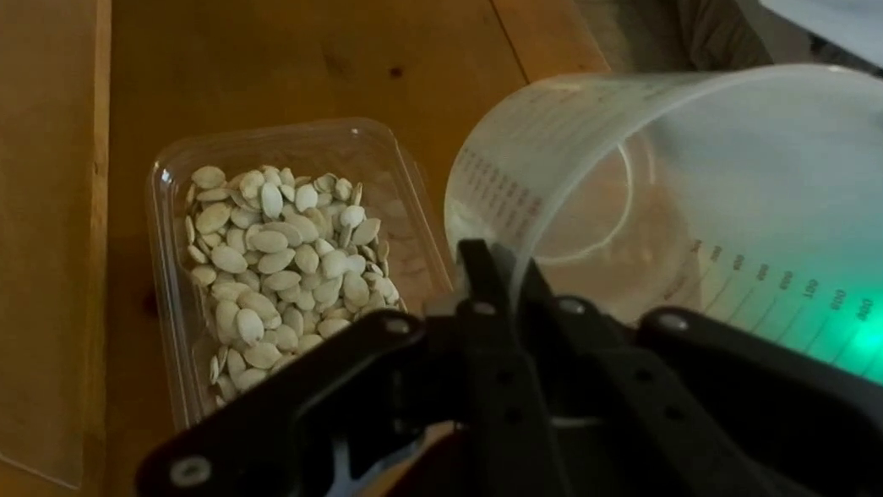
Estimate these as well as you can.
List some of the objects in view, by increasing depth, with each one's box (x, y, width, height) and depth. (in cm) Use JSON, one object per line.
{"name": "pumpkin seed", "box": [243, 341, 39, 28], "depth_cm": 30.5}
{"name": "pumpkin seed", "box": [235, 309, 29, 36], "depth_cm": 30.8}
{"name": "pumpkin seed", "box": [210, 245, 38, 29], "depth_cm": 32.6}
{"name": "pumpkin seed", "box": [263, 270, 39, 22], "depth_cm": 32.6}
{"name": "pumpkin seed", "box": [257, 248, 40, 27], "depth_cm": 32.9}
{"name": "pumpkin seed", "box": [295, 243, 25, 31], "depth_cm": 33.2}
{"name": "pumpkin seed", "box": [249, 227, 39, 27], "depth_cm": 33.3}
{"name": "pumpkin seed", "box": [191, 166, 34, 24], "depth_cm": 34.1}
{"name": "pumpkin seed", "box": [294, 184, 25, 29], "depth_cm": 35.4}
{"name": "pumpkin seed", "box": [352, 218, 29, 27], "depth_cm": 36.5}
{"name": "clear plastic container", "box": [148, 118, 304, 311], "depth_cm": 36.6}

